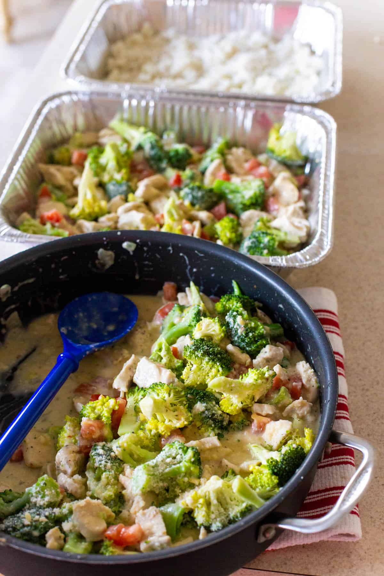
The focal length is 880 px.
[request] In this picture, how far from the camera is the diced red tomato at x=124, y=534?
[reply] 63.0 cm
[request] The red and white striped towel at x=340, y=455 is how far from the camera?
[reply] 72.9 cm
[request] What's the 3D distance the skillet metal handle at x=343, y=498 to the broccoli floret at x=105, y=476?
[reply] 18.2 cm
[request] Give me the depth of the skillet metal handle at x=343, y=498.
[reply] 61.2 cm
